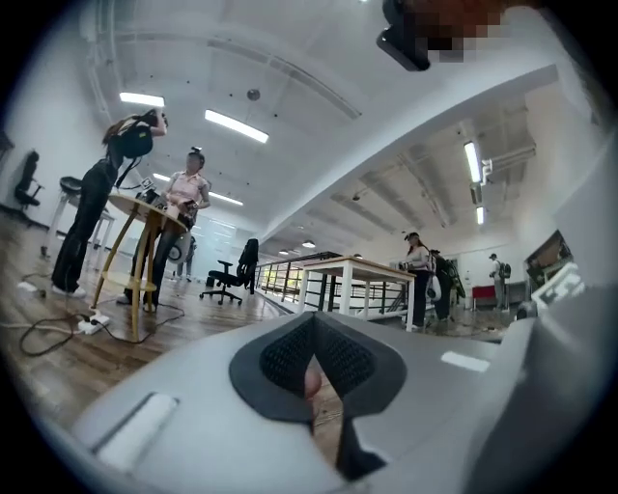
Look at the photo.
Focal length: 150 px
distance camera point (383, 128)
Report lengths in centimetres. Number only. 441
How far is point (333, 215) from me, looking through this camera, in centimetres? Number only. 1571
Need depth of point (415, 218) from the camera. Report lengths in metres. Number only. 13.60
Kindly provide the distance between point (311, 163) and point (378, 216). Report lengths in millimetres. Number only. 9181
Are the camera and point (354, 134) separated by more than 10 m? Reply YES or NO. NO.
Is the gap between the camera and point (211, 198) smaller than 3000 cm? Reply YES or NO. YES.
